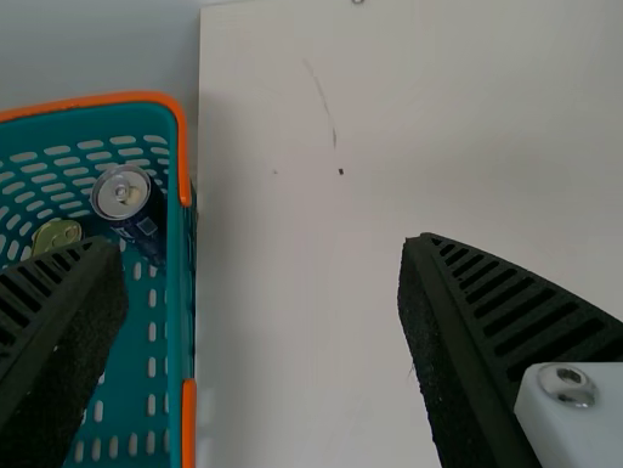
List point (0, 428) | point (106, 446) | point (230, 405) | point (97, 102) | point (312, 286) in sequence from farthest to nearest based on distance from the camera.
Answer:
1. point (106, 446)
2. point (97, 102)
3. point (312, 286)
4. point (230, 405)
5. point (0, 428)

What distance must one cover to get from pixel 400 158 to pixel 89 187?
33.3 cm

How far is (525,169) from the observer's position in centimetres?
40.2

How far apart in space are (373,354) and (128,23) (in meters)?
0.43

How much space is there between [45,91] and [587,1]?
0.63 m

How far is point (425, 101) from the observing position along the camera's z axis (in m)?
0.43

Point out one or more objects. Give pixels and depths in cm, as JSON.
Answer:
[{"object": "basket", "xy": [182, 164], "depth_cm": 35.0}]

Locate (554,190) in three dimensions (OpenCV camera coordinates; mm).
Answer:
(200, -36, 394)

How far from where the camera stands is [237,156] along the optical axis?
426 mm

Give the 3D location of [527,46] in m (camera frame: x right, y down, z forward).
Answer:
(0.207, -0.179, 0.449)

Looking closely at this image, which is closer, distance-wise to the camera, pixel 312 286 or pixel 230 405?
pixel 230 405

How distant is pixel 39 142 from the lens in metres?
0.43

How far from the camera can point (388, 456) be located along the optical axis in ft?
1.09

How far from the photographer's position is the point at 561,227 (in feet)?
1.25

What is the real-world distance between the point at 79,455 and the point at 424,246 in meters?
0.49

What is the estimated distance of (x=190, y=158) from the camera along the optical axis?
1.479 ft

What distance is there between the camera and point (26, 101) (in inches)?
23.52

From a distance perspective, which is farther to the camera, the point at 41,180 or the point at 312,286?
the point at 41,180
